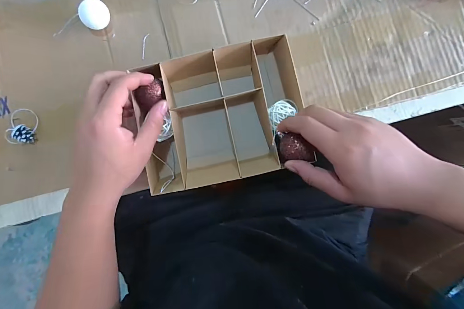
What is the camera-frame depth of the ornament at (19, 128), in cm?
34.5
